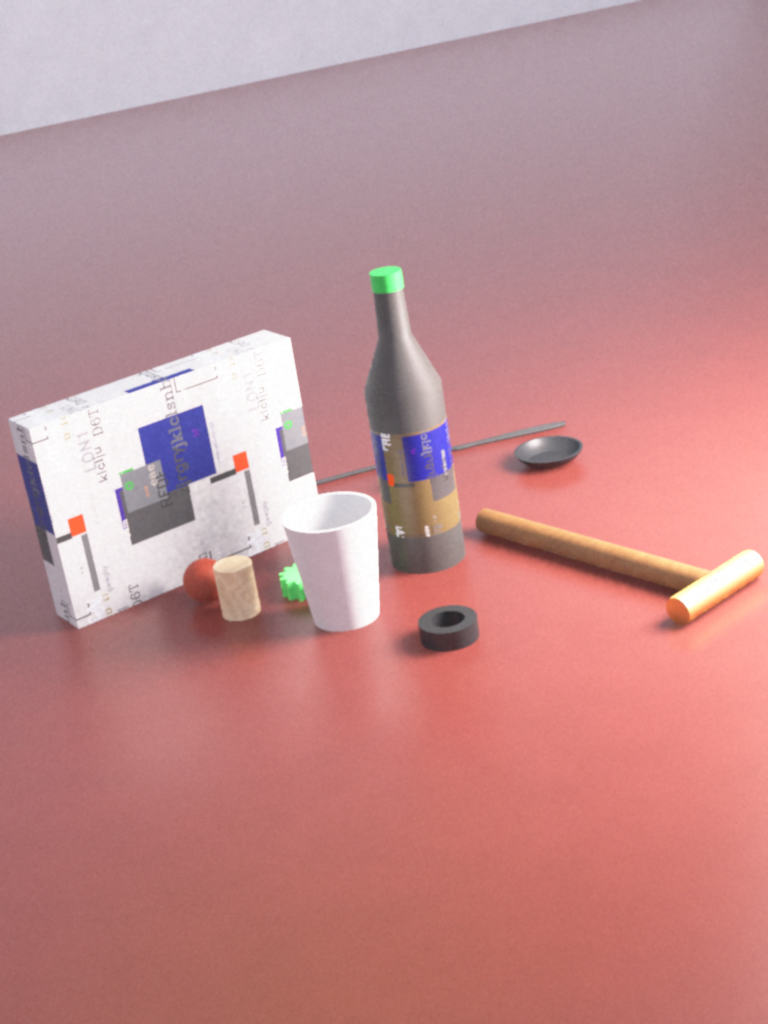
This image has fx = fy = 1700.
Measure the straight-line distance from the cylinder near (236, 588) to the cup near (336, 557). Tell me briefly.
Around 13 cm, point to point.
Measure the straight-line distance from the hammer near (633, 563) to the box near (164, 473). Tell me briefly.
Around 47 cm, point to point.
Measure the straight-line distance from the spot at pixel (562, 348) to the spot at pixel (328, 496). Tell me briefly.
Around 72 cm, point to point.
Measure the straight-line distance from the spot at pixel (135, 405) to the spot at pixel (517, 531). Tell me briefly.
Around 40 cm, point to point.
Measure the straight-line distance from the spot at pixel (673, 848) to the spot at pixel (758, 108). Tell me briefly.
Around 251 cm, point to point.
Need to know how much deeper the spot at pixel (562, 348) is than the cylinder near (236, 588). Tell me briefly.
My estimate is 61 cm.
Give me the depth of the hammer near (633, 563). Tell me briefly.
Around 159 cm.
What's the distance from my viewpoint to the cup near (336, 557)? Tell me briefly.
About 156 cm from the camera.
